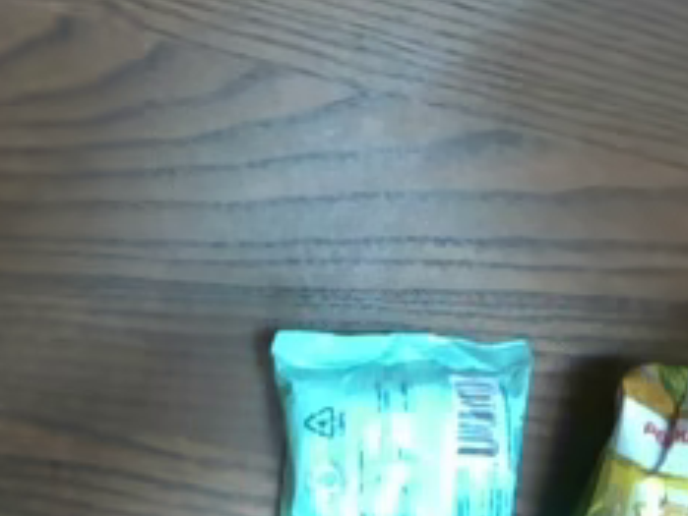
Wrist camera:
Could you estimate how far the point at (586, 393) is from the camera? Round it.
About 13 inches.
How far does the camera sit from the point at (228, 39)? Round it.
About 12 inches.
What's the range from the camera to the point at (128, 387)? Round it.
About 12 inches.
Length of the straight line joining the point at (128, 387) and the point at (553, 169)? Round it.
About 6 inches.
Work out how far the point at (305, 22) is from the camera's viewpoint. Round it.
About 12 inches.
